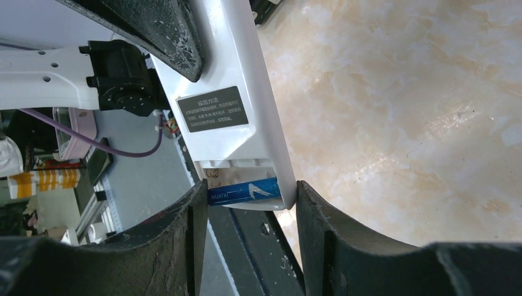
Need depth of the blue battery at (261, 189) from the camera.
Approx. 13.2 cm
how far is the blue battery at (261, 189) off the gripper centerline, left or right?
0.4 cm right
